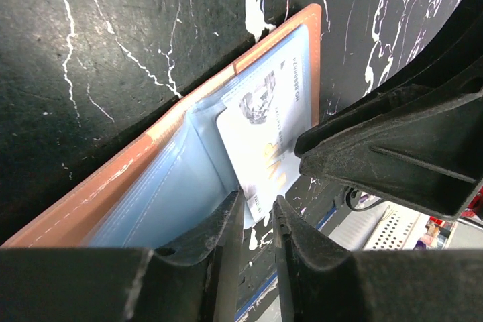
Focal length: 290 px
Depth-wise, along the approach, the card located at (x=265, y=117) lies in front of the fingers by 2 centimetres.
